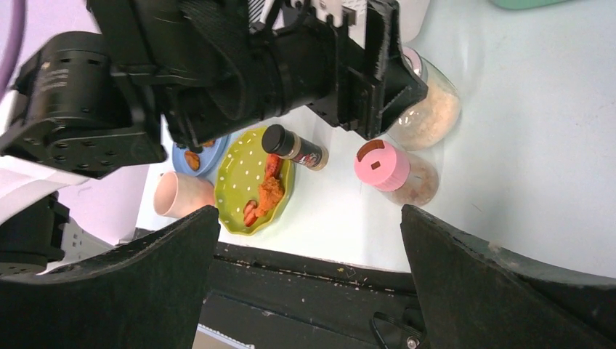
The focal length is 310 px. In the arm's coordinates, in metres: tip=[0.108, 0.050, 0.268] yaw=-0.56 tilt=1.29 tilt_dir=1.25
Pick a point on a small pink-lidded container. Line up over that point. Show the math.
Small pink-lidded container: at (392, 170)
Where the gripper would land: (459, 249)
Gap right in the image ≈ -0.023 m
Gap up in the image ≈ 0.067 m
Image right, in the arm's axes = (cos(yaw), sin(yaw)) = (cos(-0.56), sin(-0.56)) = (0.847, -0.531)
Image up, in the arm's axes = (-sin(yaw), cos(yaw)) = (0.531, 0.847)
Move = gap right · image right + gap up · image up = -0.023 · (0.847, -0.531) + 0.067 · (0.531, 0.847) = (0.016, 0.069) m
Target = tip + move = (0.108, 0.050) + (0.016, 0.069) = (0.124, 0.119) m
Distance to move = √(0.016² + 0.069²) = 0.071 m
Lined up to begin with (within 0.02 m)? 0.071 ≥ 0.02, so no
